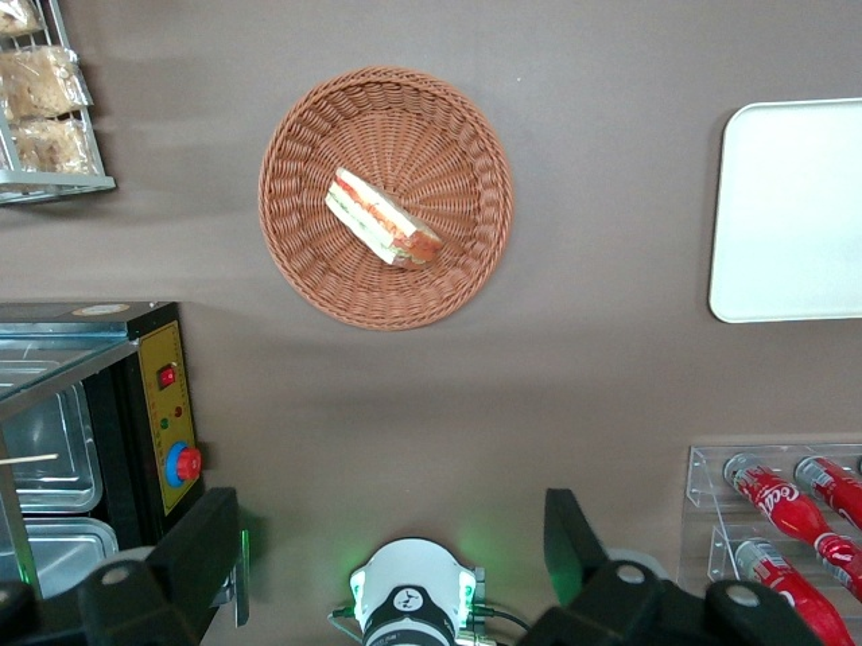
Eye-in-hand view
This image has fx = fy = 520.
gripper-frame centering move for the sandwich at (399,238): 2 centimetres left, 8 centimetres up
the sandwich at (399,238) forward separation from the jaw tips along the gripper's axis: 39 centimetres
